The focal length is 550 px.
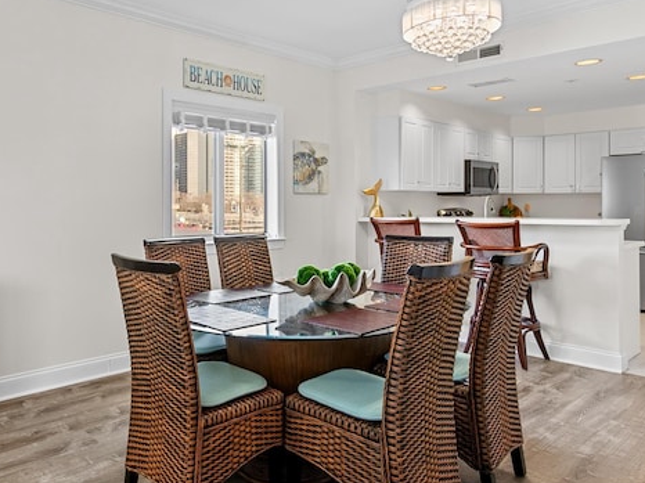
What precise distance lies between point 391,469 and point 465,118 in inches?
217

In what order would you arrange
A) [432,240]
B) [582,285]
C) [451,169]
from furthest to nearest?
[451,169], [582,285], [432,240]

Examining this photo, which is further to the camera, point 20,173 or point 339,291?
point 20,173

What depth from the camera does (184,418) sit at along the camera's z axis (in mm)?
1895

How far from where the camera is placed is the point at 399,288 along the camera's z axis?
3.01 metres

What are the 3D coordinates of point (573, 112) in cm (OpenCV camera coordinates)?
(323, -166, 719)

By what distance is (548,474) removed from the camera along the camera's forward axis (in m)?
2.49

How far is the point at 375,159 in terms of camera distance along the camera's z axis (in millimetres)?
5602

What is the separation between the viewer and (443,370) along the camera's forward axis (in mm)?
1929

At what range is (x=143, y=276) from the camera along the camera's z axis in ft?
6.14

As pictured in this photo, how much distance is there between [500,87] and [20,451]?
502 centimetres

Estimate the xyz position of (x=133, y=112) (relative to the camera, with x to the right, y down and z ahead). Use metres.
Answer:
(-1.36, -0.93, 3.88)

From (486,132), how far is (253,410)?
5.82 m

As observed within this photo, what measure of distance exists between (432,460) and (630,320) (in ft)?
9.91

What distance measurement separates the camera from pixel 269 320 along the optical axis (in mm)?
2241

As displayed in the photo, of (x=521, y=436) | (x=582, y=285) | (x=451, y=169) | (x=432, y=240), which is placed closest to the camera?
(x=521, y=436)

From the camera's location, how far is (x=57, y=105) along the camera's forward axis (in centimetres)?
349

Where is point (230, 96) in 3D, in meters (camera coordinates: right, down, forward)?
(-0.76, -1.20, 4.48)

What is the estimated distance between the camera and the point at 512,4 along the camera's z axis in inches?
153

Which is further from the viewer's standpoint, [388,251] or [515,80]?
[515,80]

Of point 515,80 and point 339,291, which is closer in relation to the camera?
point 339,291

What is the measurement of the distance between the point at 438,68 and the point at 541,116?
339cm

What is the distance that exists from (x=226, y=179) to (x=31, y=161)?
1.60 metres
